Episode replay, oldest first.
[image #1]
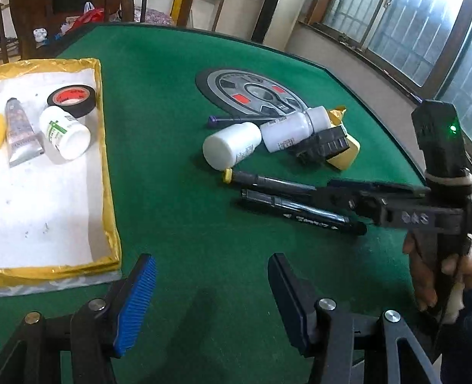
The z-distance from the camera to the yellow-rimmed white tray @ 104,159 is 0.147 m.
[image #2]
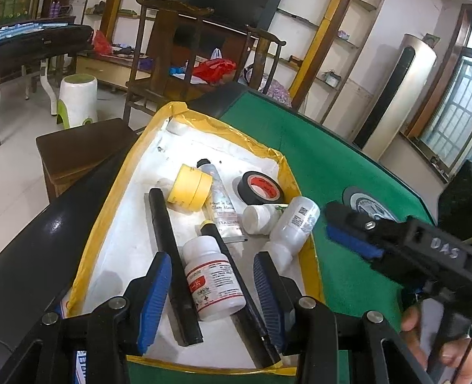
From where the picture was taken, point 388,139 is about 1.731 m away.
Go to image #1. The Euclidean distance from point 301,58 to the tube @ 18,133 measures 0.817 m.
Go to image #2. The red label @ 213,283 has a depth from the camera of 0.142 m.
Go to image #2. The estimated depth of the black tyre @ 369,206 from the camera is 0.429 m.
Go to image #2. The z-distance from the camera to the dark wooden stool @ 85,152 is 0.580 m.
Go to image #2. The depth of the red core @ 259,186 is 0.288 m.
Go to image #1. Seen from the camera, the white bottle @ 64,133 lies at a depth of 0.148 m.
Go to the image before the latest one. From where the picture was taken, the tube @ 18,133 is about 0.147 m away.
